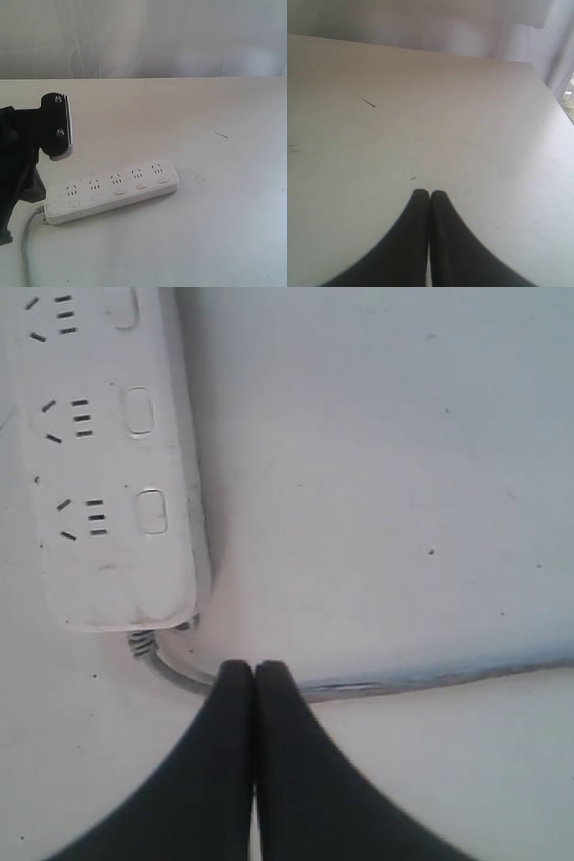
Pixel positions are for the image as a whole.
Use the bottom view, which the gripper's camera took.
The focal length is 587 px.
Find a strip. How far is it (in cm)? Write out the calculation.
Position in the image: (110, 467)
Edge pixels: (27, 468), (196, 444)
Apparent size = sqrt((196 - 27)^2 + (468 - 444)^2) = 171 px
Real size ≈ 7.1 cm
Depth = focal length * real size / apparent size = 587 * 7.1 / 171 = 24.4 cm
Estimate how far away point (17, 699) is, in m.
0.294
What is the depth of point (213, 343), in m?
0.254
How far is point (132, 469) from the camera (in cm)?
23.9
